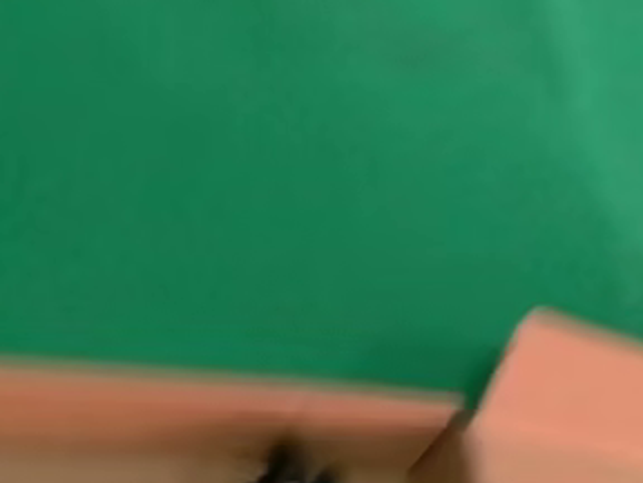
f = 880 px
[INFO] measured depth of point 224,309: 34.2 cm
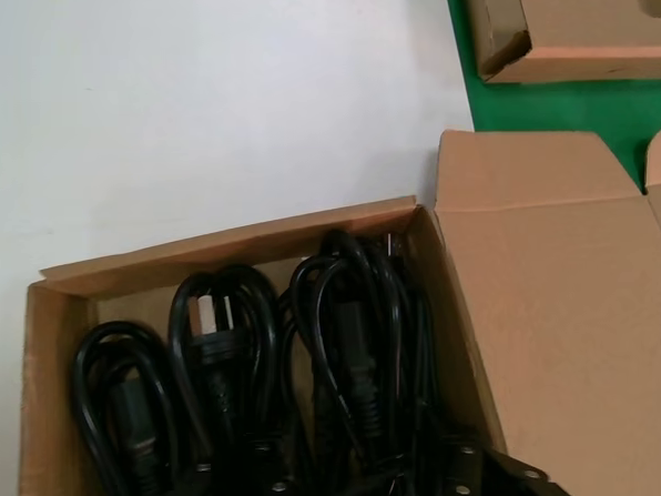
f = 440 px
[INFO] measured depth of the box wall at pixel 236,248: 21.8 cm
